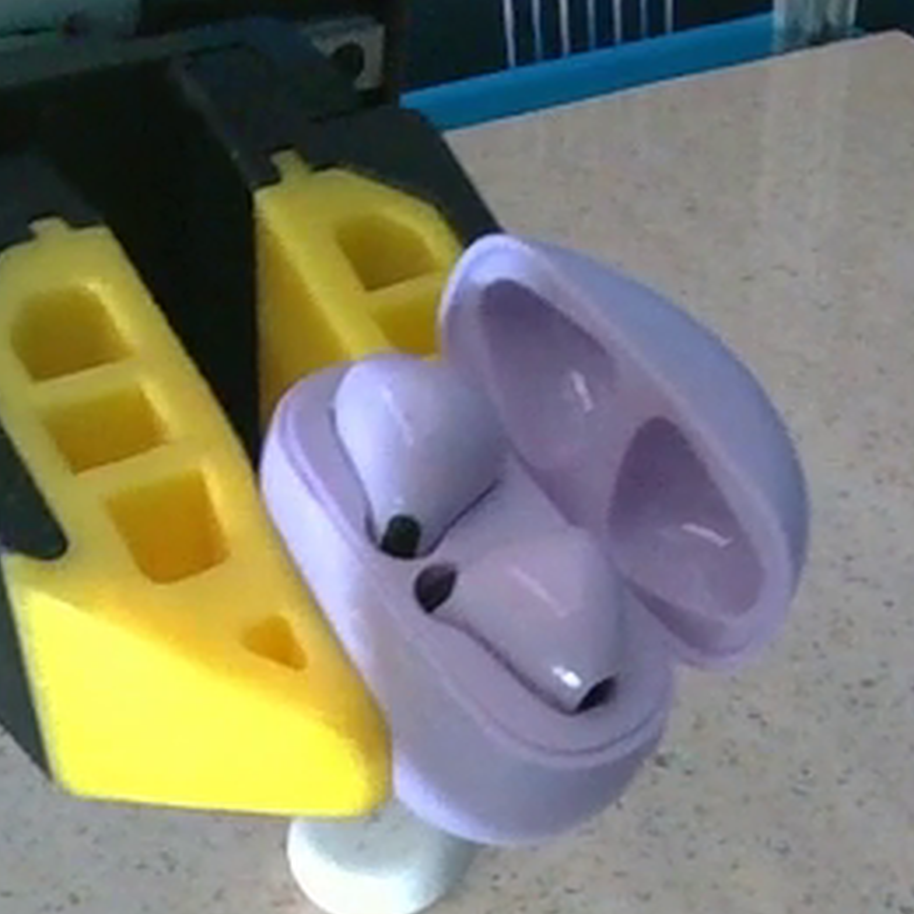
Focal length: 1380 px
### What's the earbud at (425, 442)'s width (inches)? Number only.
0.5

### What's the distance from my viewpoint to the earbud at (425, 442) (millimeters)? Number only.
121

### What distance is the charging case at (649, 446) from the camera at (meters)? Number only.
0.124

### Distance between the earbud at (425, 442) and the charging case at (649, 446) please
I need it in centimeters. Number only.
2.0

